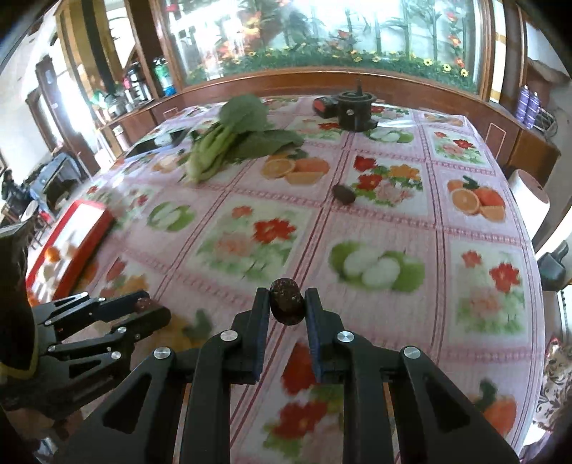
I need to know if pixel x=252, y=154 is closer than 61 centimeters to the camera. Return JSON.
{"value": true}
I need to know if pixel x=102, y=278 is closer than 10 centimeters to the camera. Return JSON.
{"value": false}
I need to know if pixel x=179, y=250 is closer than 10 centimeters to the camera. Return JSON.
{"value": false}
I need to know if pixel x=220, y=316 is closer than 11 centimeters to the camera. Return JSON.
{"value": false}
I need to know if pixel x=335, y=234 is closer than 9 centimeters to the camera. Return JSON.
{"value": false}
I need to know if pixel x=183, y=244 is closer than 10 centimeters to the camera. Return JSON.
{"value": false}
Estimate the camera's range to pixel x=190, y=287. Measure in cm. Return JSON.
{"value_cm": 18.4}
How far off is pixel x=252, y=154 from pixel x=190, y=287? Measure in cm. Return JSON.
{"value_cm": 20.6}
